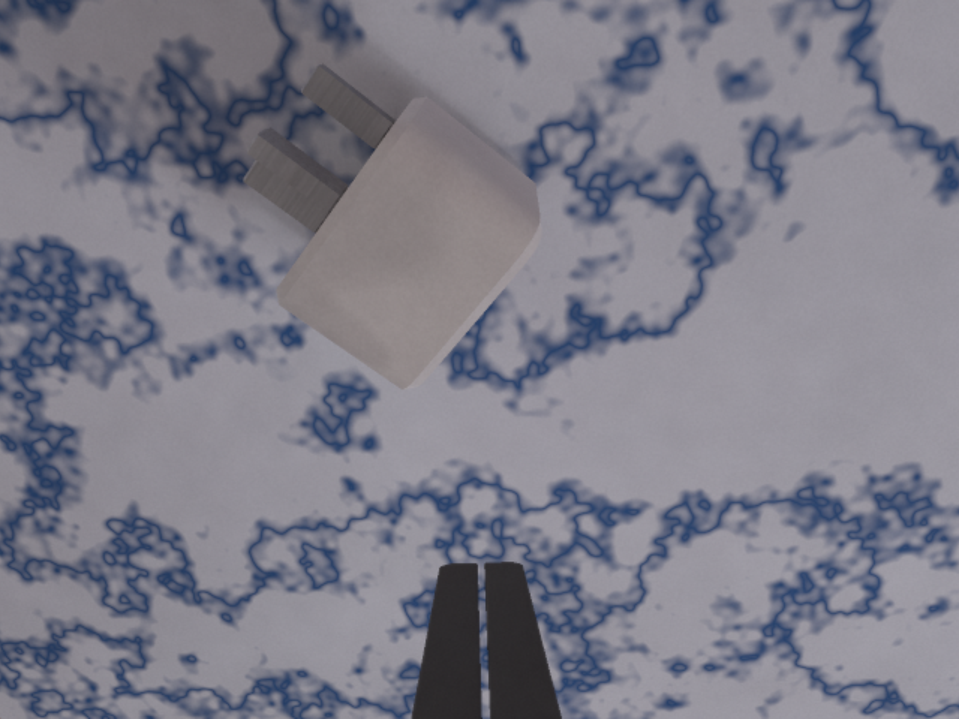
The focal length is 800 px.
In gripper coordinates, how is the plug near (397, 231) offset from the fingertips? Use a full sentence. That's 0.014 m to the left, 0.043 m up and 0.037 m forward.
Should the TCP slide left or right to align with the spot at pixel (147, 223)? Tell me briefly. Should be left.
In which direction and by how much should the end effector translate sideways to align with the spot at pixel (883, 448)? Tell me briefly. It comes to 0.101 m to the right.
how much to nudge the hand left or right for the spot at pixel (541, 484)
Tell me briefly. Around 0.018 m to the right.
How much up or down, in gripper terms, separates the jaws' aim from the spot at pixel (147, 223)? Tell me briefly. About 0.031 m up.
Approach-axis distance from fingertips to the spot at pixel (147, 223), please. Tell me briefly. 0.081 m forward.
